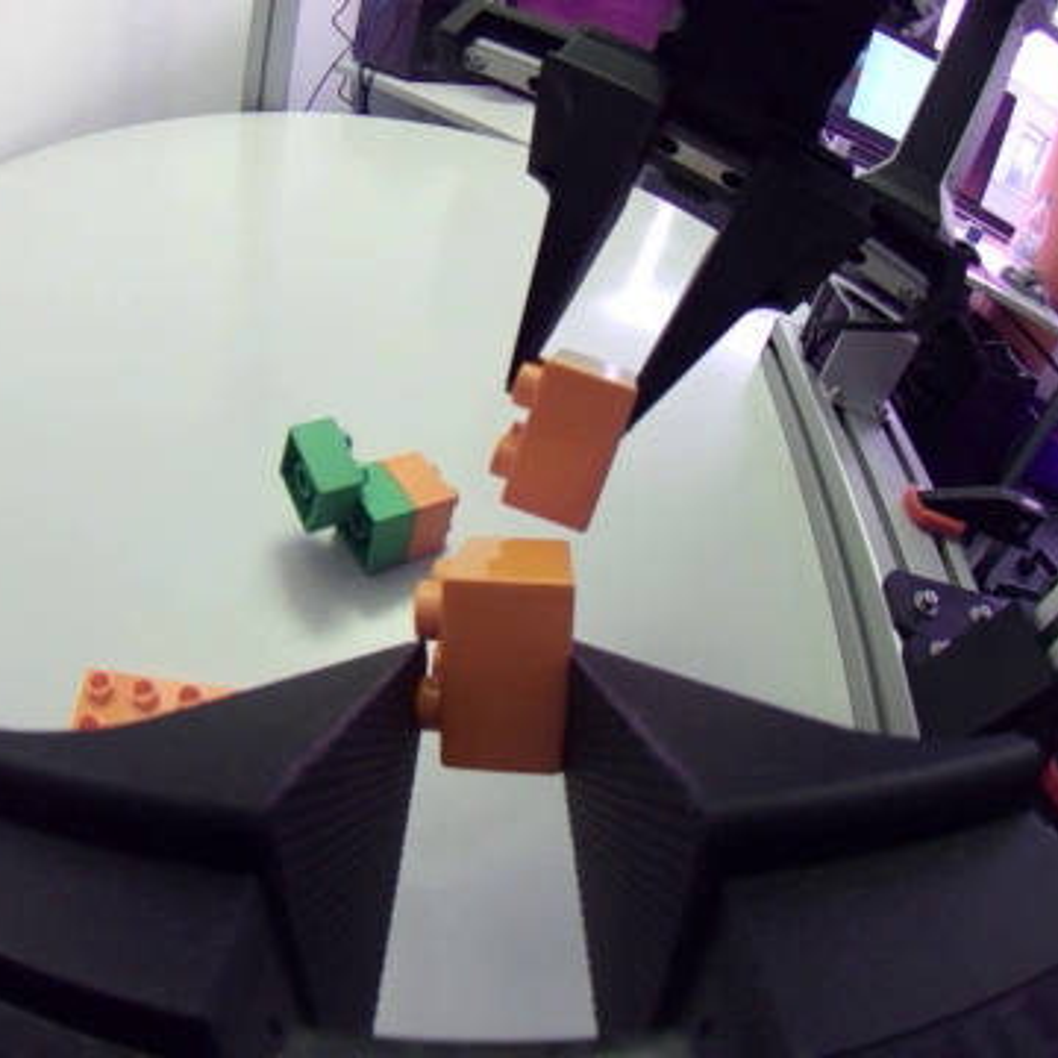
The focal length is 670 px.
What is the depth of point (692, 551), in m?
0.317
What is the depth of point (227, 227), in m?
0.503
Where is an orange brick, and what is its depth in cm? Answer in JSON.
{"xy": [553, 456], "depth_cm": 13.5}
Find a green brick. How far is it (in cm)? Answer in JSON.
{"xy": [318, 459], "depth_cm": 25.3}
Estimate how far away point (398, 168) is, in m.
0.696
